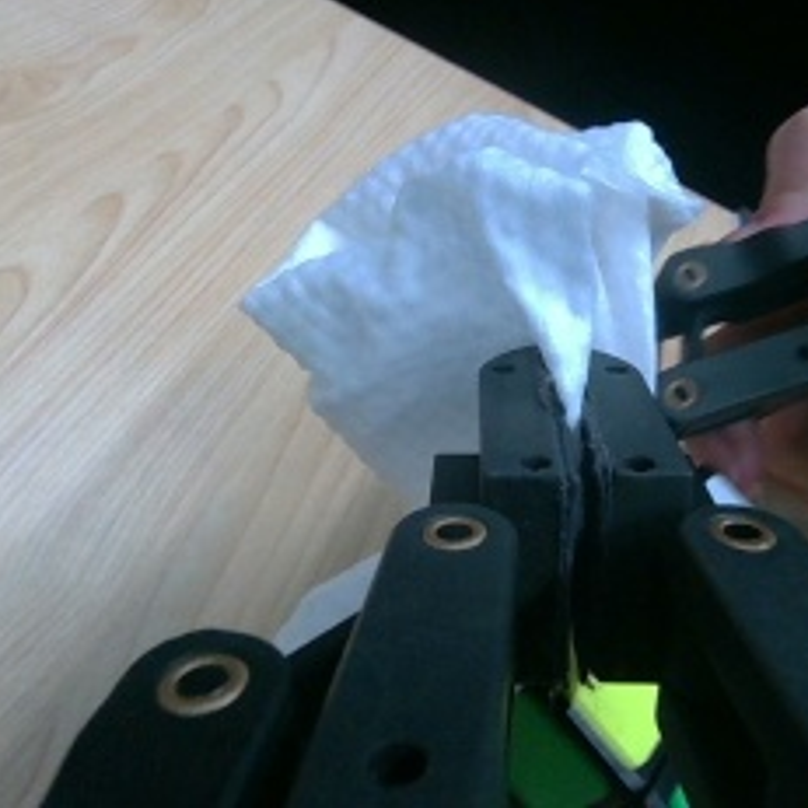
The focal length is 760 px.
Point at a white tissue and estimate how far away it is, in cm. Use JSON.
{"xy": [480, 253], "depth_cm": 10.7}
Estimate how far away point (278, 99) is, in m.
0.346
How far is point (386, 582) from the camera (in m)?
0.065
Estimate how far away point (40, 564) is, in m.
0.182
